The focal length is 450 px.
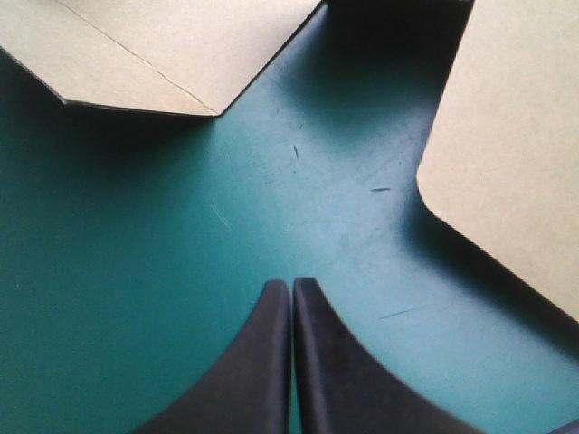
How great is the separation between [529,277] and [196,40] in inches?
8.79

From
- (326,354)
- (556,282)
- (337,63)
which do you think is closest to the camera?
(326,354)

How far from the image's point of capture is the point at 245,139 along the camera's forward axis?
10.01 inches

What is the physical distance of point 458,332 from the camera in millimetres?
208

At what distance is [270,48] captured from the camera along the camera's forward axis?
27.1 centimetres

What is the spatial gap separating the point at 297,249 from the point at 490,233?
9.1 cm

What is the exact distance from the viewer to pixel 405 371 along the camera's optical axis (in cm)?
20.5

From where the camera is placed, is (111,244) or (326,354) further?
(111,244)

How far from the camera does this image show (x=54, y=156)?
0.872 ft

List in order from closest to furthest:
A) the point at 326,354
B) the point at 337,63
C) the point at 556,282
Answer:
1. the point at 326,354
2. the point at 556,282
3. the point at 337,63

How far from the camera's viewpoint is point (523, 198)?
0.195 metres

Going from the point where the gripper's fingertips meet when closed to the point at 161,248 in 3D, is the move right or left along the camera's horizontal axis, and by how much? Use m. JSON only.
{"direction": "left", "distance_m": 0.068}

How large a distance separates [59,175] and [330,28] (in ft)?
0.597

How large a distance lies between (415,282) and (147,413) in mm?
142

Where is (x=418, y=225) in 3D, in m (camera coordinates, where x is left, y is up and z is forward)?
(-0.067, -0.016, 0.227)

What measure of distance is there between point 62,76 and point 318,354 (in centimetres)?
17.2

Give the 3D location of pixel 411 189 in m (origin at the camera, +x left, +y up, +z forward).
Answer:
(-0.065, 0.003, 0.233)

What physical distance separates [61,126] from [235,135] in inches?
4.23

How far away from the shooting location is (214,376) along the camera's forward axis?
0.243 ft

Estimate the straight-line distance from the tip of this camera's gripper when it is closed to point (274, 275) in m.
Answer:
0.107

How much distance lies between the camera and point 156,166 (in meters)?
0.255

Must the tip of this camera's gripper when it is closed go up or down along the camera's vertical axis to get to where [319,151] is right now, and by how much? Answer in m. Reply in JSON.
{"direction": "up", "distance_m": 0.055}

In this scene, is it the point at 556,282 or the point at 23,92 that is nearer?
the point at 556,282

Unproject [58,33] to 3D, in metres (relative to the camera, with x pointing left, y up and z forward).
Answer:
(0.123, 0.088, 0.244)

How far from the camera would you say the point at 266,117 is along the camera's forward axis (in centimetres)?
25.7

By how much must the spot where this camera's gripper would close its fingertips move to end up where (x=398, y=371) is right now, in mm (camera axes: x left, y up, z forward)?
(-50, -49, 85)

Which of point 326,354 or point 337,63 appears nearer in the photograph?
point 326,354
